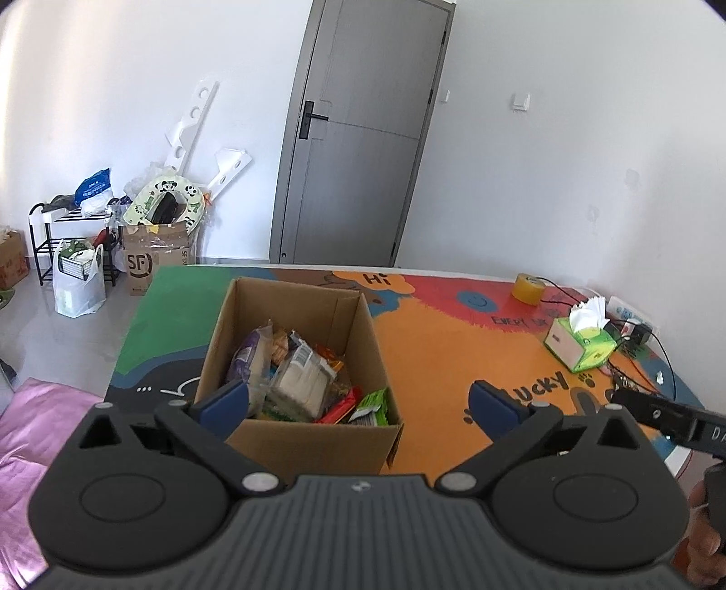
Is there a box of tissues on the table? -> Yes, there is a box of tissues on the table.
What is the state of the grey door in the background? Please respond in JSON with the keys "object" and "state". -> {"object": "grey door", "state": "shut"}
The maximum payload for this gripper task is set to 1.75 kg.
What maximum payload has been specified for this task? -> 1.75 kg
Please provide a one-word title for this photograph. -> Workspace
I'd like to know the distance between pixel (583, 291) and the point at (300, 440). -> 40.8 inches
